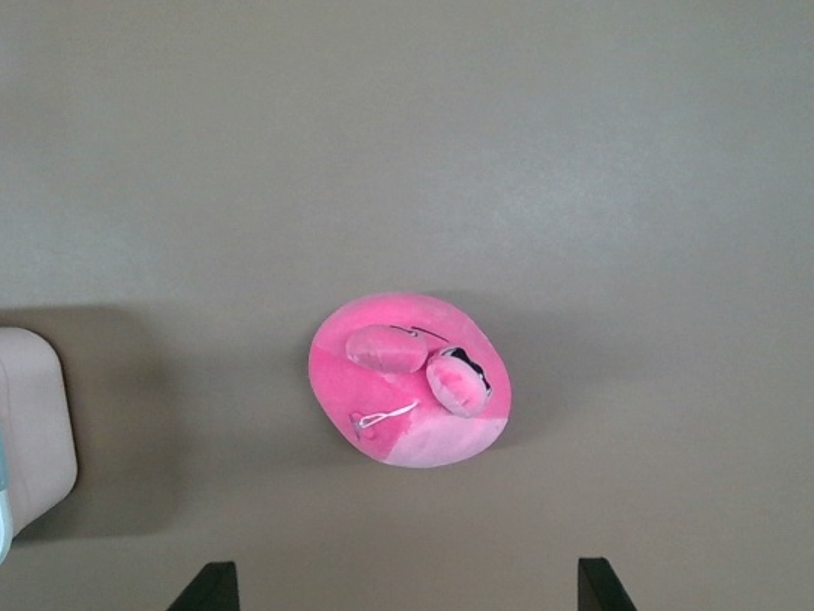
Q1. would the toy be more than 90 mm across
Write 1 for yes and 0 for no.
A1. 1

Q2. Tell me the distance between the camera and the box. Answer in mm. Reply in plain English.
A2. Looking through the camera, the box is about 471 mm away.

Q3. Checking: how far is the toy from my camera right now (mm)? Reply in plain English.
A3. The camera is separated from the toy by 438 mm.

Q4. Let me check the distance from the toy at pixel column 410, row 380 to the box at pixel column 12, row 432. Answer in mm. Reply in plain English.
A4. The estimated distance from the box to the toy is 335 mm.

